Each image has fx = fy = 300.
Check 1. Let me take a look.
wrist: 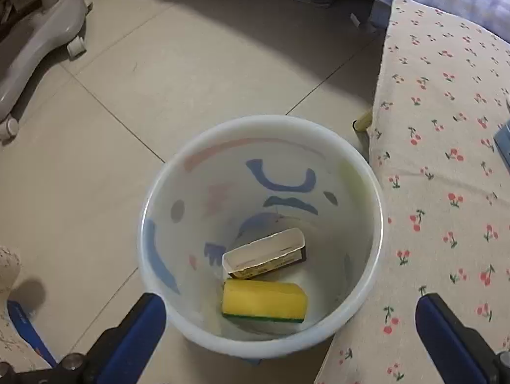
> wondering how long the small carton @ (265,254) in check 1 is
9.4 cm
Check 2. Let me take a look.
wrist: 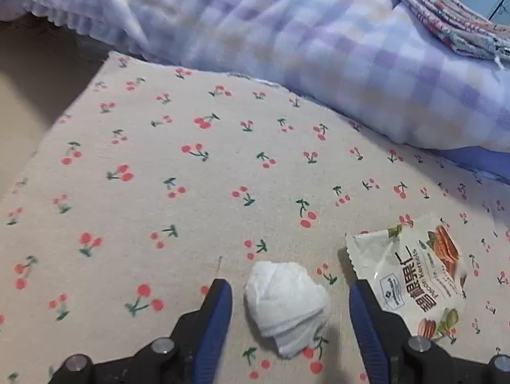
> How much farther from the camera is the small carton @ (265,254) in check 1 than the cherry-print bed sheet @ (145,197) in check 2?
17.5 cm
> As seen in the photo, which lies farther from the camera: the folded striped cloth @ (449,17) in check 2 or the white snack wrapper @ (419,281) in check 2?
the folded striped cloth
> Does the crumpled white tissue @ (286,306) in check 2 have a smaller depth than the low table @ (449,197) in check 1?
yes
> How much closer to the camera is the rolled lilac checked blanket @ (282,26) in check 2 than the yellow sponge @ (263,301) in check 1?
5.7 cm
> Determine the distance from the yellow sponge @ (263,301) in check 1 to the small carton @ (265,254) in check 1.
5.1 cm
